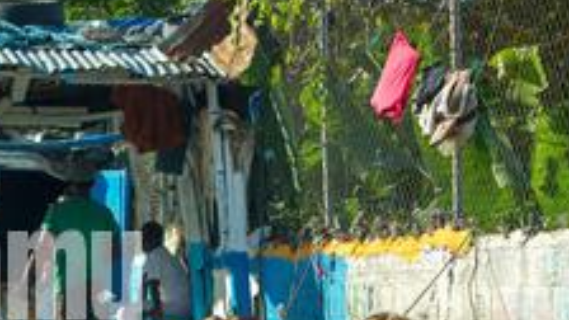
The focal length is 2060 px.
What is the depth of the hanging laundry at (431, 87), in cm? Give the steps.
Endpoints: (434, 65), (418, 110)
Real size ≈ 32.1 cm
Size in pixels = √((434 − 418)² + (110 − 65)²) = 48 px
Depth = focal length × real size / size in pixels = 2060 × 32.1 / 48 = 1377.6 cm
